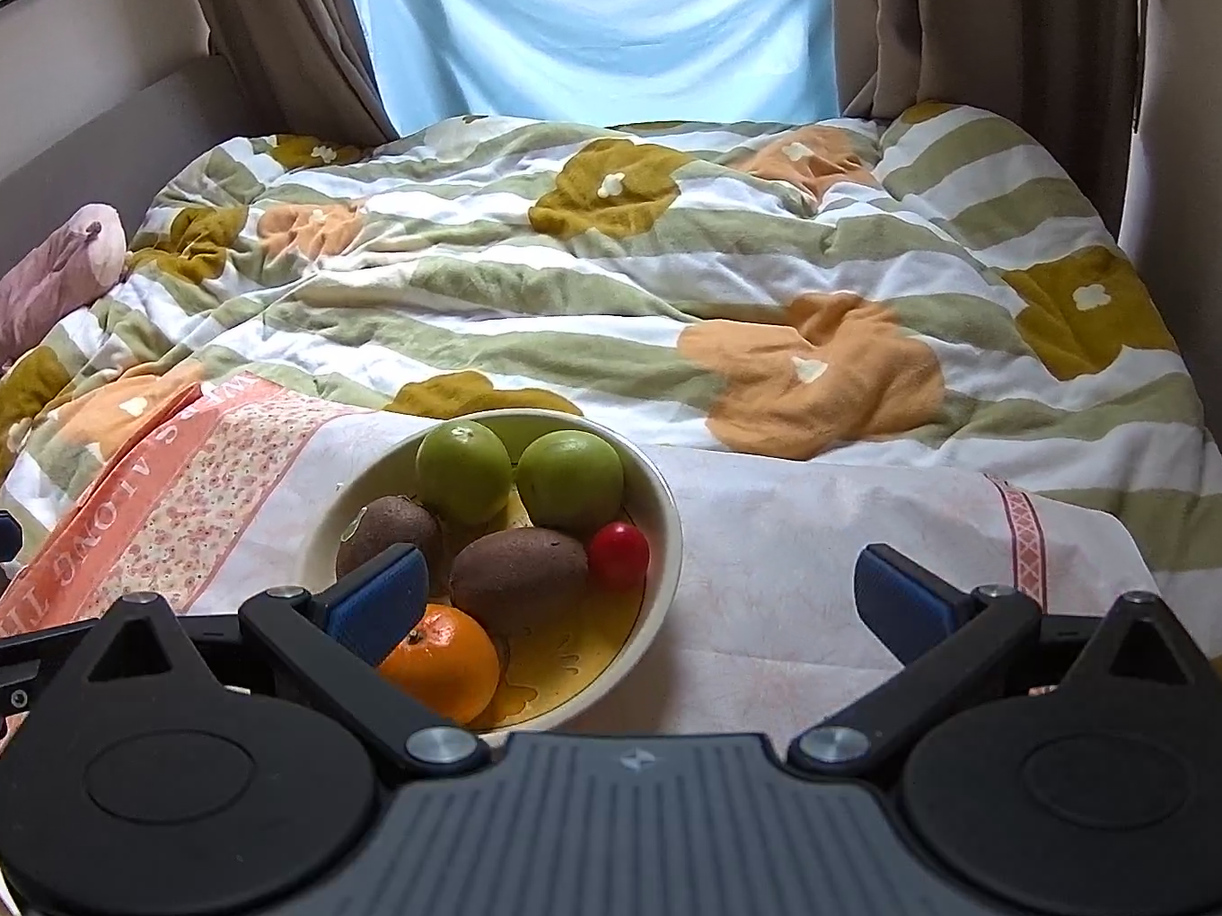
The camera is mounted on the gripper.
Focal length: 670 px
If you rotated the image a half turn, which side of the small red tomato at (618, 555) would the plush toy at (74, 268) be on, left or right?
right
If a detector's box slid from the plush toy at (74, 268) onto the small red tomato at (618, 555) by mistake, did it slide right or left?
right
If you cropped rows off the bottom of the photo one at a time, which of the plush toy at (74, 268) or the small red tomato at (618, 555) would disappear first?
the small red tomato
